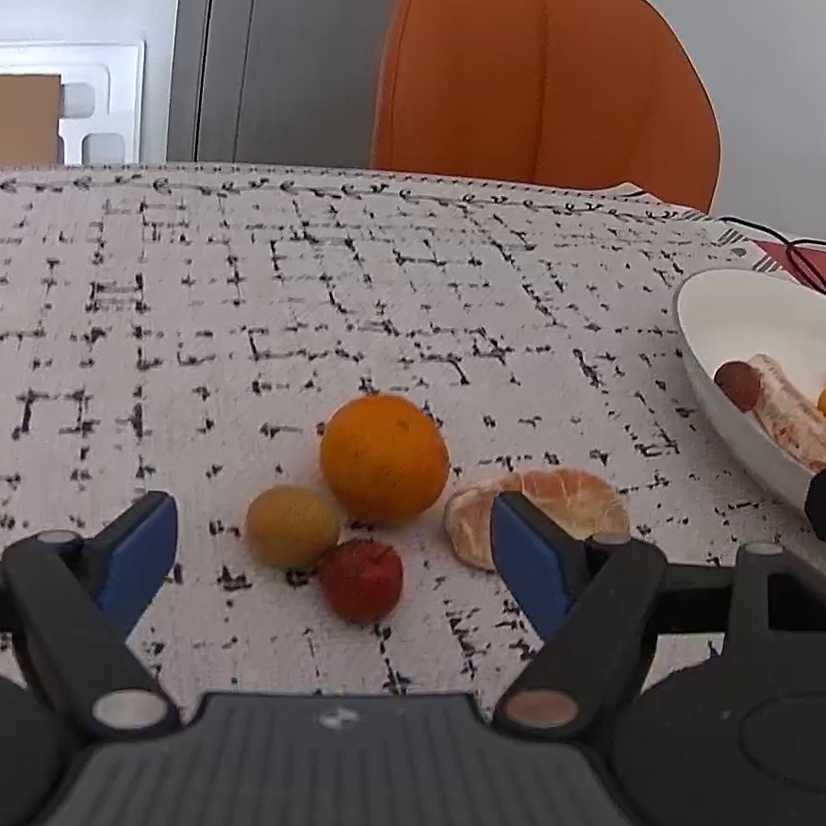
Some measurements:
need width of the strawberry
25 millimetres
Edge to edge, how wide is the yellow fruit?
25 millimetres
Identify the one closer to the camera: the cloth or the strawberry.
The strawberry
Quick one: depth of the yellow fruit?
198 millimetres
